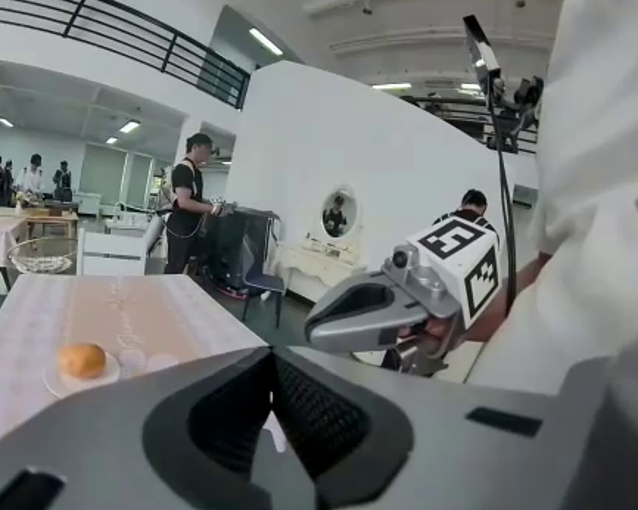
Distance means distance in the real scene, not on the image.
How far is the point at column 288, row 261 from the point at column 369, row 223?
=> 104 cm
what depth is the point at column 158, row 62 at
=> 205 cm
Tell me the distance from the viewpoint to the point at column 288, row 261.
=> 264 cm
How far would I have to move to get from the point at column 352, row 238 to the point at column 158, row 62 in a straight line?
=> 382 cm
Say whether the point at column 314, row 245 is located less than 200 cm from the camera that shot this.
=> no
